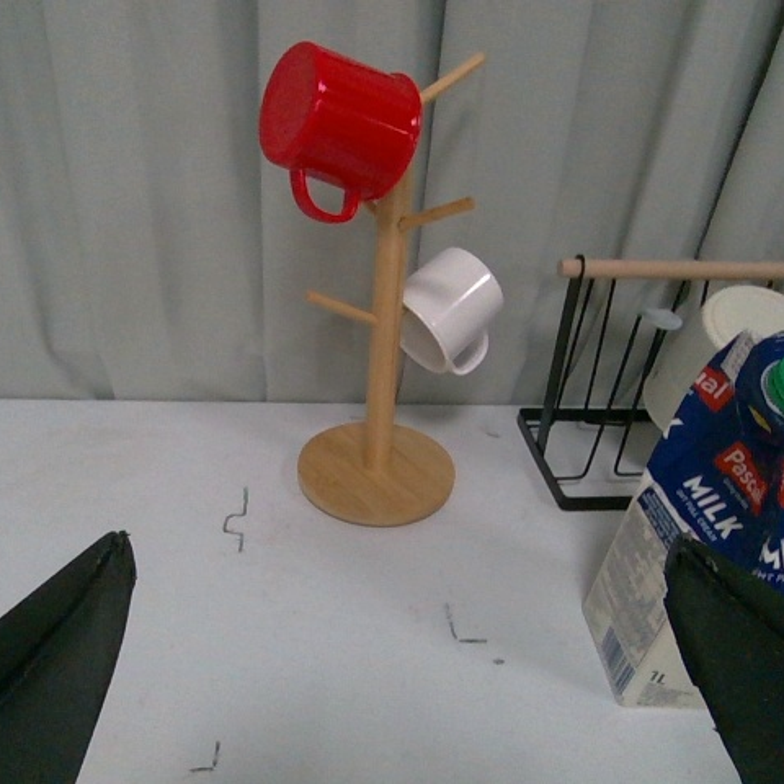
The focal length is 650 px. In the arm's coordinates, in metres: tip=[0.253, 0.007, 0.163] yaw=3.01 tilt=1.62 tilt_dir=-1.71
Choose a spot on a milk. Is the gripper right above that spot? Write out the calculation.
Milk: pixel (721, 523)
Spot straight below the gripper: below the picture
Error right in the picture ≈ 0.187 m
Error up in the picture ≈ 0.170 m
Picture right, in the arm's axes = (cos(yaw), sin(yaw)) = (cos(3.01), sin(3.01)) = (-0.991, 0.131)
Picture up, in the arm's axes = (-sin(yaw), cos(yaw)) = (-0.131, -0.991)
Move = error right × picture right + error up × picture up = 0.187 × (-0.991, 0.131) + 0.170 × (-0.131, -0.991) = (-0.208, -0.144) m
New position = tip + move = (0.253, 0.007) + (-0.208, -0.144) = (0.045, -0.137) m
Length of the move = √((-0.208)² + (-0.144)²) = 0.253 m
Lined up (within 0.02 m)? 0.253 ≥ 0.02, so no
